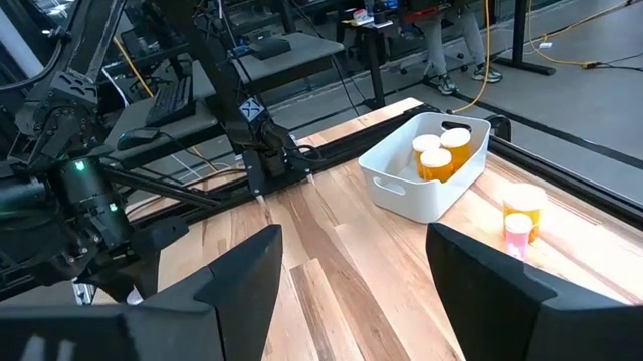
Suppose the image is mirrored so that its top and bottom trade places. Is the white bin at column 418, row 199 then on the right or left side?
Right
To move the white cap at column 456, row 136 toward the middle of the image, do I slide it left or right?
Left
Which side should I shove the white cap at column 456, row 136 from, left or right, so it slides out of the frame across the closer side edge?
Left
